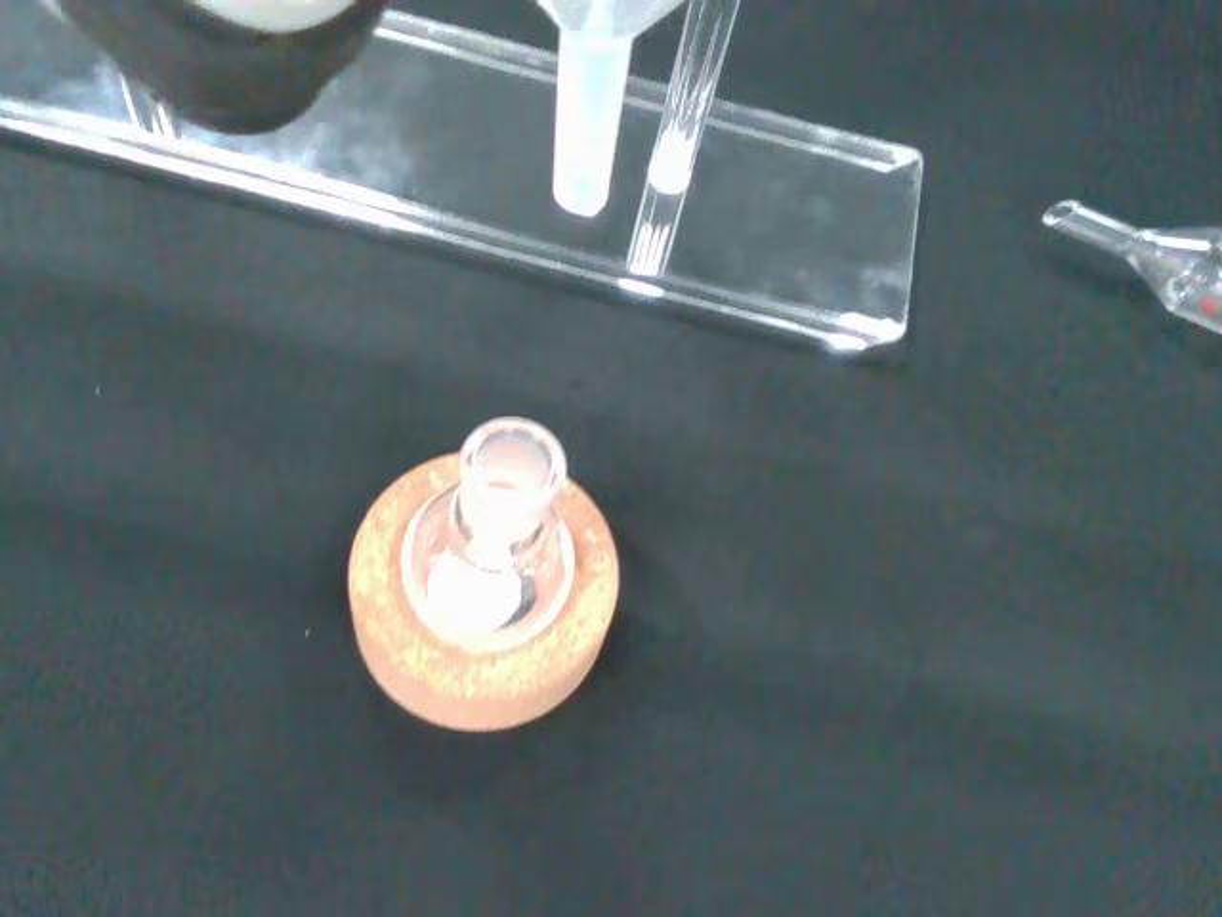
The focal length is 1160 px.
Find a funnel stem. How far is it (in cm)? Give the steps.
Location: (1072, 218)
Opposite edges: (1049, 209), (1131, 245)
Size in the image = √((1131 - 1049)² + (245 - 209)²) = 90 px
True size ≈ 3.5 cm
Distance from the camera = focal length × true size / size in the image = 1160 × 3.5 / 90 = 45.1 cm
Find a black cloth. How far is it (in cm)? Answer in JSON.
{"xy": [905, 679], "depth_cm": 37.5}
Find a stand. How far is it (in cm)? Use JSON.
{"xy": [426, 144], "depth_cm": 44.7}
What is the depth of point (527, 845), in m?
0.333
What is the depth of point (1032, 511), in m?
0.412
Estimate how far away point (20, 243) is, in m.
0.402
